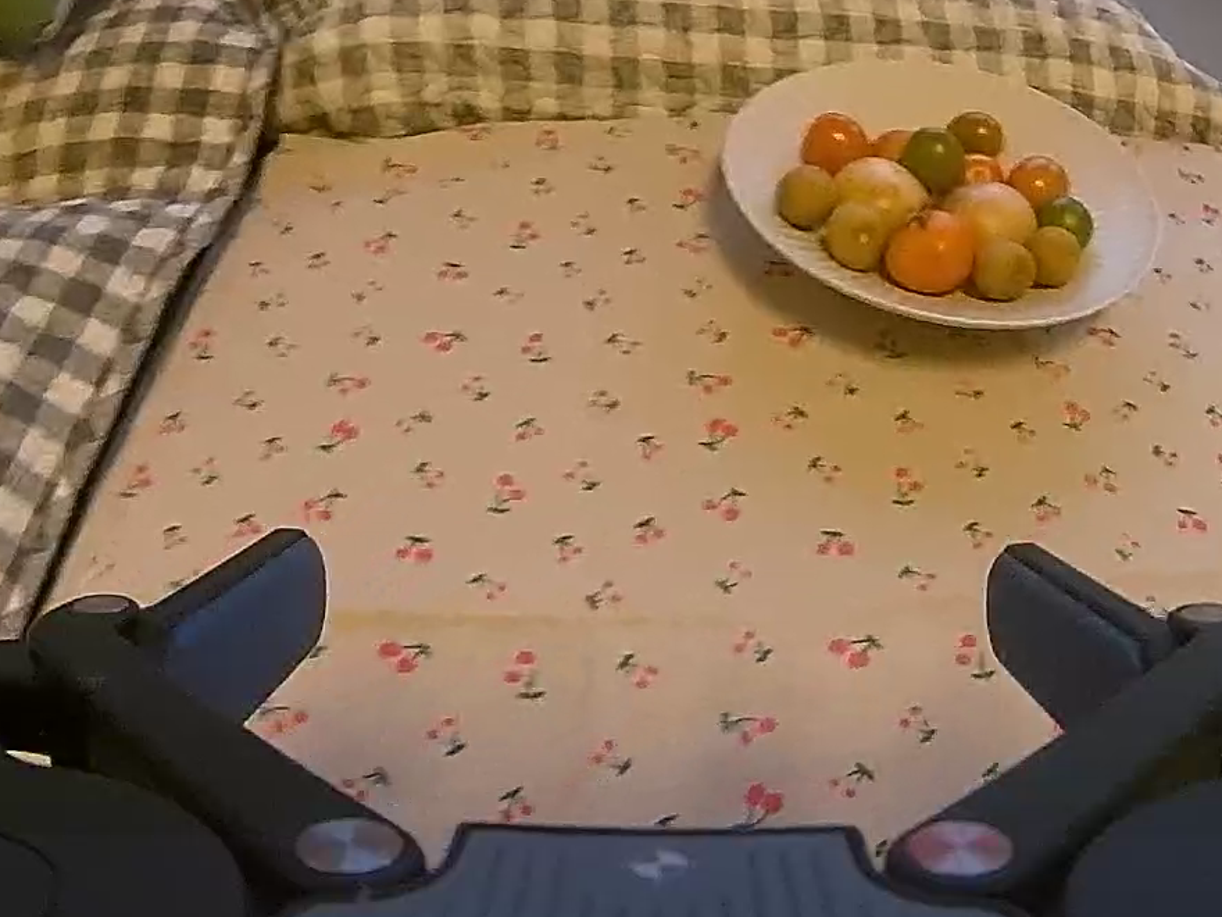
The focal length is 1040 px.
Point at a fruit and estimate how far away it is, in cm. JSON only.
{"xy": [931, 256], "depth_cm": 42.0}
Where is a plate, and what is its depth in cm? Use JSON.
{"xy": [892, 93], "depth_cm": 53.7}
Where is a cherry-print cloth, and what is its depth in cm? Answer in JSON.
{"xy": [660, 525], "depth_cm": 37.4}
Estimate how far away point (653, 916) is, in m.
0.055
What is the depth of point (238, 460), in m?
0.390
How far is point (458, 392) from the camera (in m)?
0.421
